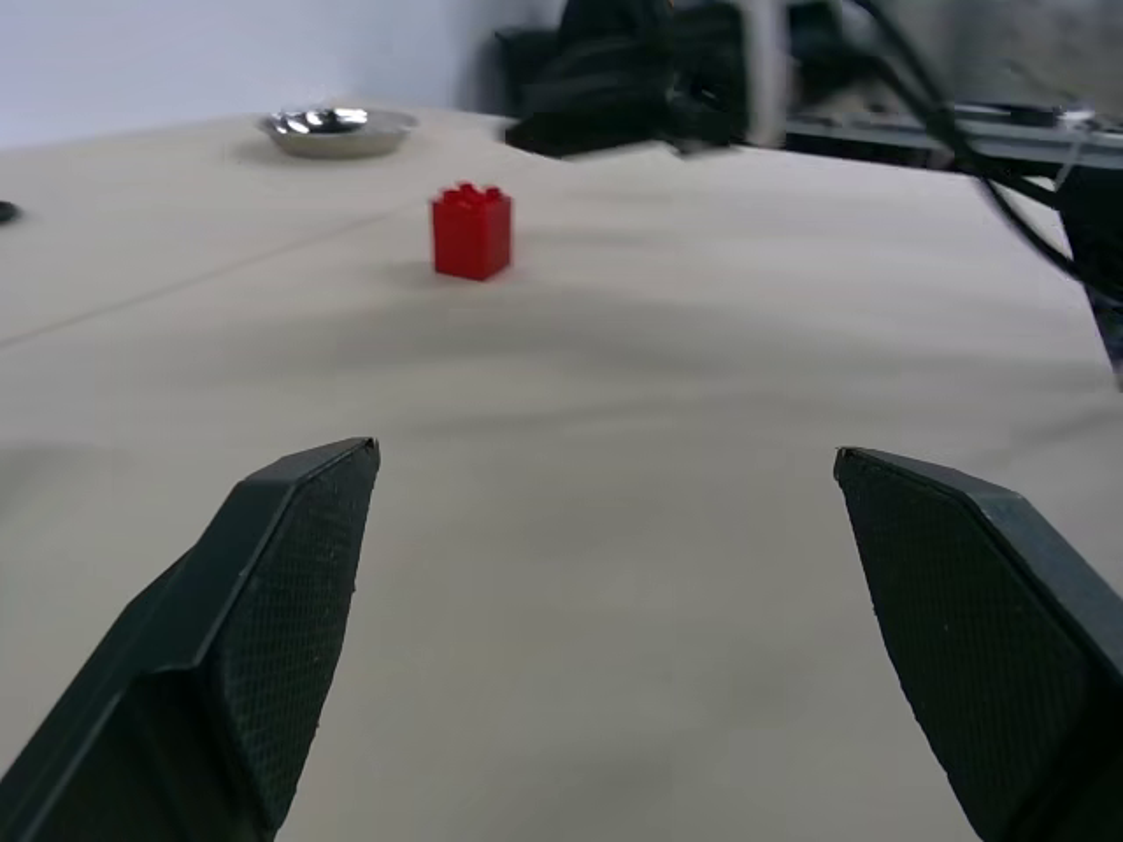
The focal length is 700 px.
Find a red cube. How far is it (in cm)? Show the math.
Position in the image: (471, 234)
Edge pixels: (471, 183), (471, 279)
Size in the image = 279 - 183 = 96 px
Real size ≈ 4.9 cm
Depth = focal length * real size / size in the image = 700 * 4.9 / 96 = 35.7 cm
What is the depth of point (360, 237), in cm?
41.7
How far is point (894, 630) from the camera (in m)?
0.085
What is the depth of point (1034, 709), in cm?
6.2
